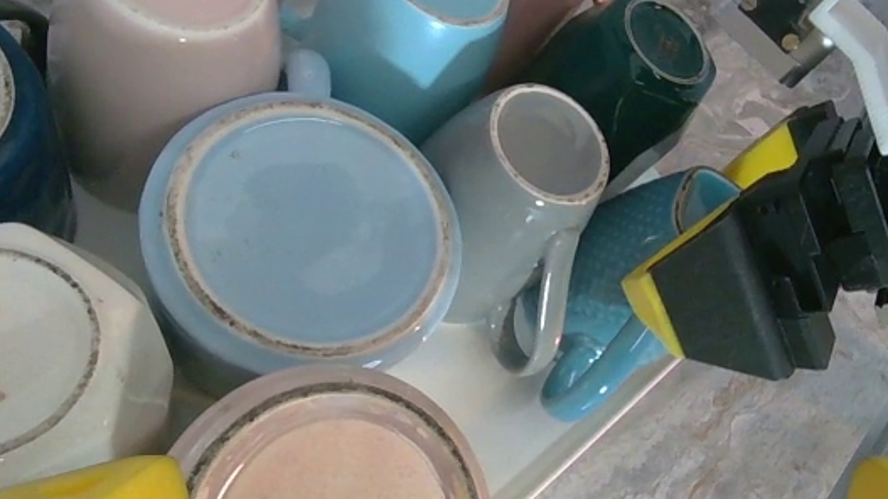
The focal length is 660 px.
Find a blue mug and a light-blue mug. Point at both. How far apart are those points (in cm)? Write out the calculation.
Blue mug: at (12, 162), depth ≈ 18.1 cm
Light-blue mug: at (607, 343), depth ≈ 28.6 cm
Offset across the image ≈ 19.2 cm
Depth offset = 28.6 - 18.1 = 10.5 cm
Straight-line distance = √(offset across the image² + depth offset²) = √(19.2² + 10.5²) = 21.9 cm
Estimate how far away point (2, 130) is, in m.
0.180
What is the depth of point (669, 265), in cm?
22.6
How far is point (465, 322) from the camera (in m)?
0.316
